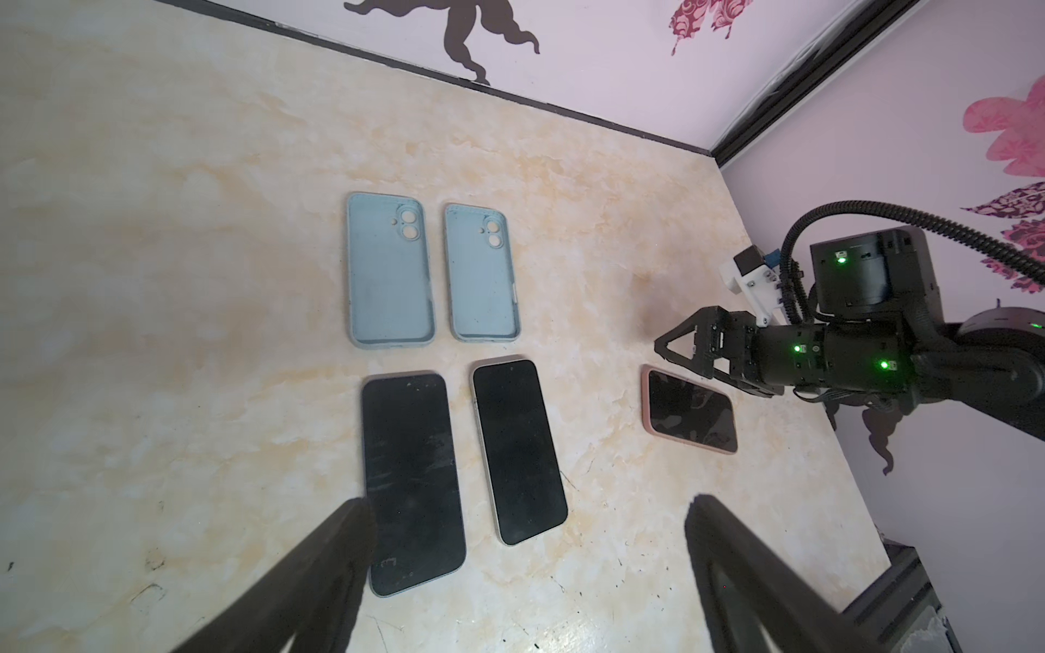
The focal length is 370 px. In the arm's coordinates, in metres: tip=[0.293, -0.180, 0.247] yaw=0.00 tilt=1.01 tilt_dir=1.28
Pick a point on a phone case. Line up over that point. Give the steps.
Phone case: pixel (389, 282)
Going straight down, the gripper lands at: (399, 518)
Error right in the image ~ -0.037 m
Error up in the image ~ 0.187 m
Image right, in the arm's axes = (cos(yaw), sin(yaw)) = (cos(0.00), sin(0.00)) = (1.000, 0.000)
Image up, in the arm's axes = (-sin(yaw), cos(yaw)) = (0.000, 1.000)
Move = error right * image right + error up * image up = -0.037 * (1.000, 0.000) + 0.187 * (0.000, 1.000) = (-0.037, 0.187) m
Target = tip + move = (0.293, -0.180) + (-0.037, 0.187) = (0.256, 0.007) m
Distance to move = sqrt((-0.037)**2 + 0.187**2) = 0.191 m
Already lined up (within 0.02 m)? 0.191 >= 0.02, so no
